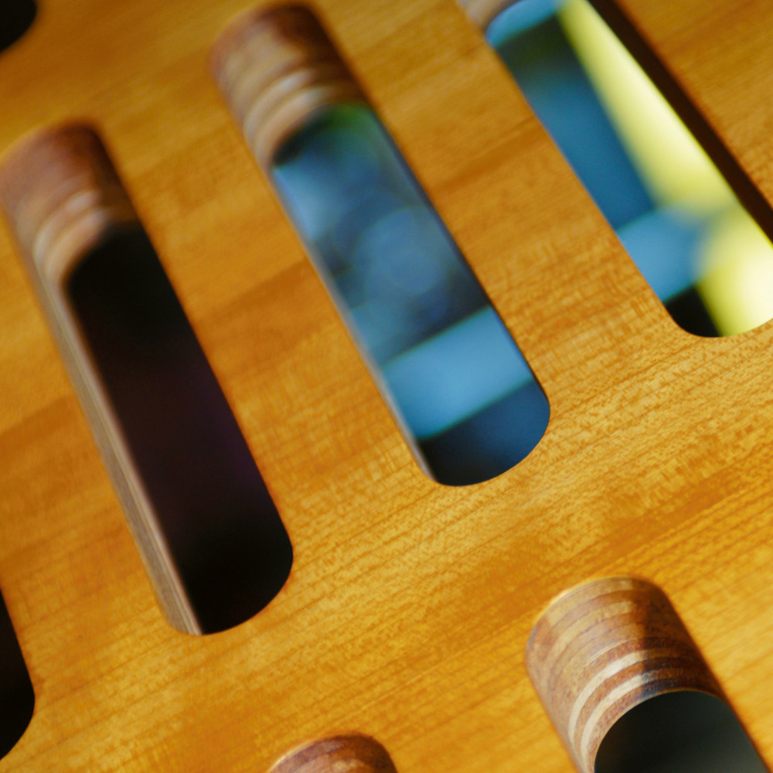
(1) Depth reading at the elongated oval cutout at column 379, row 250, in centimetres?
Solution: I'd say 18.7 centimeters.
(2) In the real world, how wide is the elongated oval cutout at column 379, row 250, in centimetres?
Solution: It measures about 1.7 centimeters.
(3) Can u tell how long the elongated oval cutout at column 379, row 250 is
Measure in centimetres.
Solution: close to 7.0 centimeters
